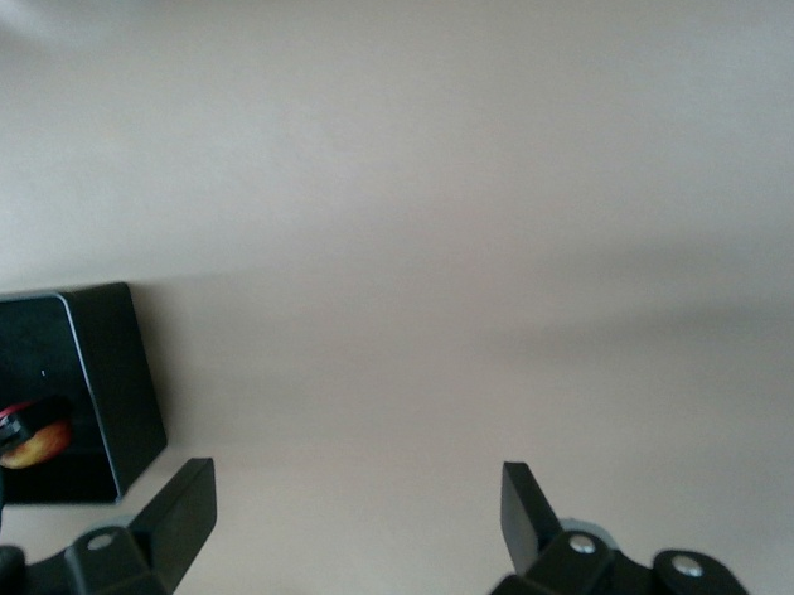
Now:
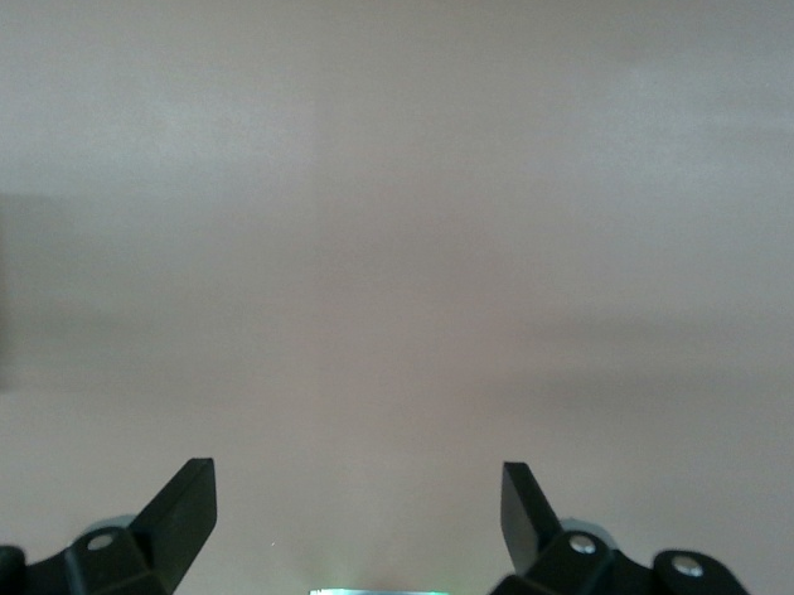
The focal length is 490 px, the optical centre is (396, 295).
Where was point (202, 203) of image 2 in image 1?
[383, 253]
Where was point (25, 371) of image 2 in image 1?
[223, 448]
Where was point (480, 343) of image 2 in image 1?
[733, 369]
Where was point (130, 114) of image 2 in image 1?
[295, 169]
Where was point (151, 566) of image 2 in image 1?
on the gripper
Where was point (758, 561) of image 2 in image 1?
out of view
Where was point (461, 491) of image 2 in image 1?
[721, 543]
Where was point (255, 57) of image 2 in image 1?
[425, 79]
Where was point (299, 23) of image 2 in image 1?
[472, 29]
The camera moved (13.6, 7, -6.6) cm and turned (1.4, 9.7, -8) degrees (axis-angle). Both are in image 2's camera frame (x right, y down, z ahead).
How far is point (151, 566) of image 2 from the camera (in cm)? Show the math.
Match in image 1: it moves with the camera, so can't triangulate
Depth ≈ 11.8 cm
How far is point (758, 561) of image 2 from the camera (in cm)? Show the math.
Match in image 1: out of view, so can't triangulate
Depth ≈ 65.0 cm
